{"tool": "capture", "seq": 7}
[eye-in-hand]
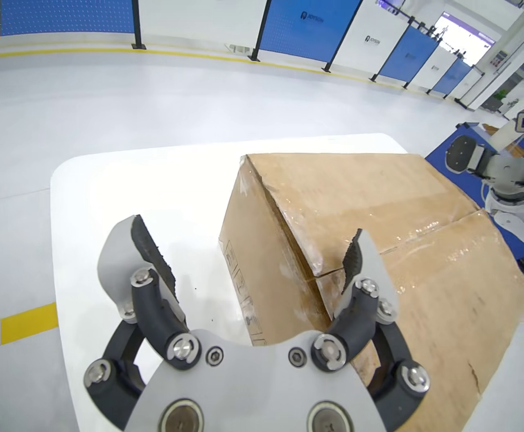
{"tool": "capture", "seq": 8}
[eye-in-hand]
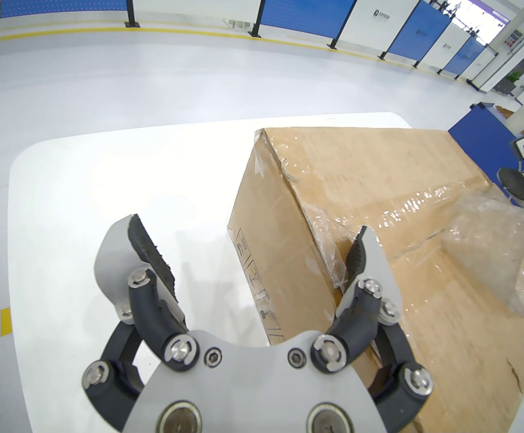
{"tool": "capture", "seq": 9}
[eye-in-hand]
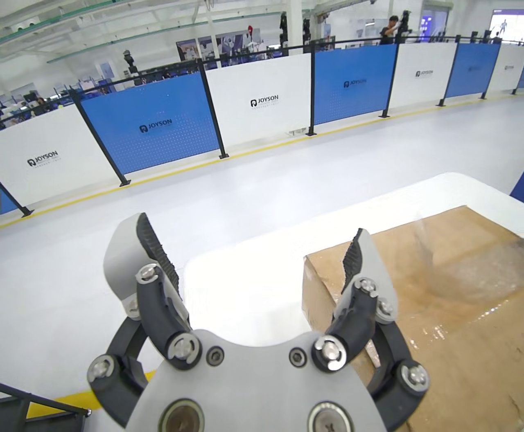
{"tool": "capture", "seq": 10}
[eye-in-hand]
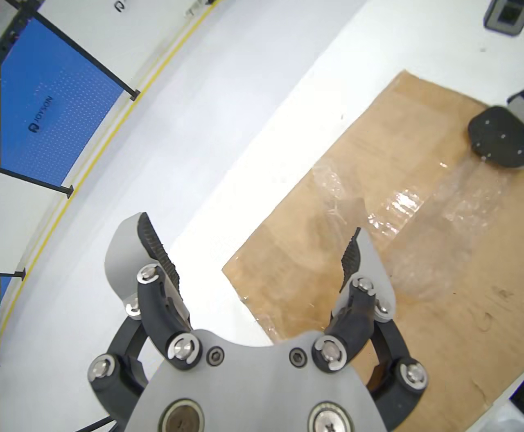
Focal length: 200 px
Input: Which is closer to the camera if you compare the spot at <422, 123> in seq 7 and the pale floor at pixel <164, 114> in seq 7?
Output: the pale floor at pixel <164, 114> in seq 7
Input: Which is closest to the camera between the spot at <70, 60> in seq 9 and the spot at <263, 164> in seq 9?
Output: the spot at <263, 164> in seq 9
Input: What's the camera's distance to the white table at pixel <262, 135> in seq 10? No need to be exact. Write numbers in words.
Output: forty-six centimetres
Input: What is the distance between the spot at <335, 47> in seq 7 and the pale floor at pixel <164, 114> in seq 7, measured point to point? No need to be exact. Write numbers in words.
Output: three hundred sixteen centimetres
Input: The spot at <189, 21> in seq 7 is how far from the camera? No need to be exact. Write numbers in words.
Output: two hundred two centimetres
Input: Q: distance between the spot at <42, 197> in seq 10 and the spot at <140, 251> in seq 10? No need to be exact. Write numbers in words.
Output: three hundred twenty-nine centimetres
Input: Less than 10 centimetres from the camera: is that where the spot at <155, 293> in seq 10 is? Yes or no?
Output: yes
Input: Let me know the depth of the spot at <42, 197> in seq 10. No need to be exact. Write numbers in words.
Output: two hundred twenty-one centimetres
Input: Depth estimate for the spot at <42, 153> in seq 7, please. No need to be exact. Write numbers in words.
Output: one hundred two centimetres
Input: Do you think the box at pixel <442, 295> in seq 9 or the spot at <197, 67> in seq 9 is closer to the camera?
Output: the box at pixel <442, 295> in seq 9
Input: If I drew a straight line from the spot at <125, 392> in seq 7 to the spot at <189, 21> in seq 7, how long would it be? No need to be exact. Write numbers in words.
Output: three hundred six centimetres
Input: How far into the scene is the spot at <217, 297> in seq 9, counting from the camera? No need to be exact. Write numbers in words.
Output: forty-two centimetres
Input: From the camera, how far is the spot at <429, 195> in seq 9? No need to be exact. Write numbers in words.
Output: sixty centimetres
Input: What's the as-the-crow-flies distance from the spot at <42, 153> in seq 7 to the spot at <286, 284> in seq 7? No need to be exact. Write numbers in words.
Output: one hundred fifty-six centimetres
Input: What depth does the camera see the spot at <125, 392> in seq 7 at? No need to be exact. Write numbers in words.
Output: six centimetres
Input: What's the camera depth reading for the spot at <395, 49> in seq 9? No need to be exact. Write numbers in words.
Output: two hundred seventy-two centimetres
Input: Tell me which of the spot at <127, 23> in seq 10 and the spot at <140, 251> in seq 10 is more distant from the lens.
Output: the spot at <127, 23> in seq 10
